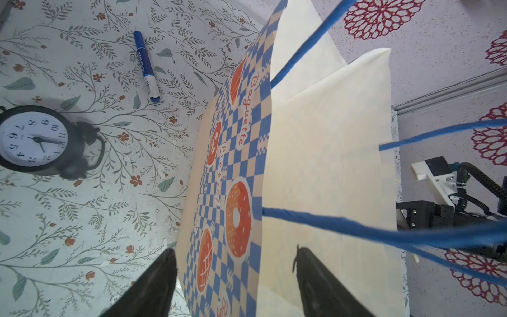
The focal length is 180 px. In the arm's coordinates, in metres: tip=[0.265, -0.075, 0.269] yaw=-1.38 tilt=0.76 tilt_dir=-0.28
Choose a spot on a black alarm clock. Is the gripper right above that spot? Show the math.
Black alarm clock: at (43, 142)
Spot straight below the gripper: (180, 212)
Offset right in the image ≈ -0.192 m
Offset up in the image ≈ 0.099 m
Image right, in the arm's axes = (cos(yaw), sin(yaw)) = (cos(-1.38), sin(-1.38)) = (0.190, -0.982)
Image up, in the arm's axes = (-sin(yaw), cos(yaw)) = (0.982, 0.190)
Move = offset right × image right + offset up × image up = -0.192 × (0.190, -0.982) + 0.099 × (0.982, 0.190) = (0.061, 0.207) m
Goal = tip + move = (0.265, -0.075) + (0.061, 0.207) = (0.326, 0.132) m
Distance to move = √(0.061² + 0.207²) = 0.216 m
Lined up (within 0.02 m)? 0.216 ≥ 0.02, so no
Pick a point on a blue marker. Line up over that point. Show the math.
Blue marker: at (154, 93)
Spot straight below the gripper: (180, 212)
Offset right in the image ≈ -0.060 m
Offset up in the image ≈ 0.204 m
Image right, in the arm's axes = (cos(yaw), sin(yaw)) = (cos(-1.38), sin(-1.38)) = (0.190, -0.982)
Image up, in the arm's axes = (-sin(yaw), cos(yaw)) = (0.982, 0.190)
Move = offset right × image right + offset up × image up = -0.060 × (0.190, -0.982) + 0.204 × (0.982, 0.190) = (0.189, 0.098) m
Goal = tip + move = (0.265, -0.075) + (0.189, 0.098) = (0.454, 0.023) m
Distance to move = √(0.189² + 0.098²) = 0.213 m
Already lined up (within 0.02 m)? 0.213 ≥ 0.02, so no
